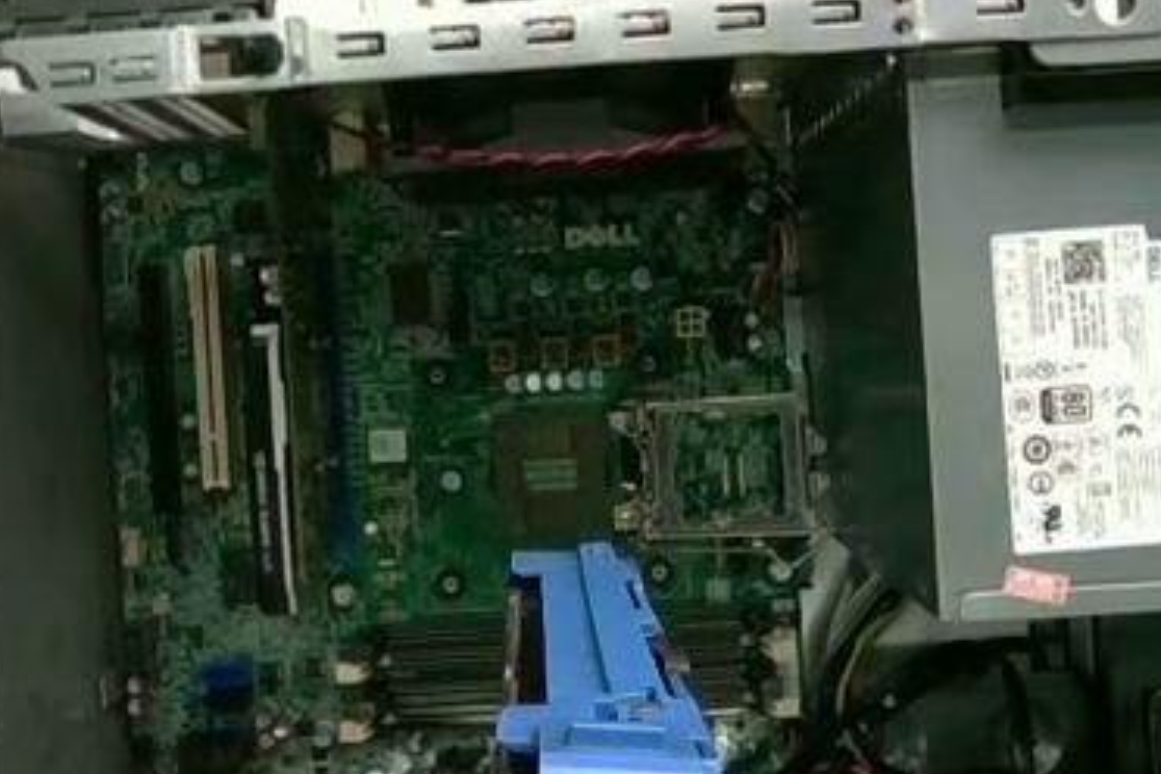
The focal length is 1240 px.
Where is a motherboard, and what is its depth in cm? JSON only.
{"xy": [385, 385], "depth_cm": 44.3}
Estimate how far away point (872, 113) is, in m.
0.331
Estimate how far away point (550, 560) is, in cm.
24.6
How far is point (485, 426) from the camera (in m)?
0.441
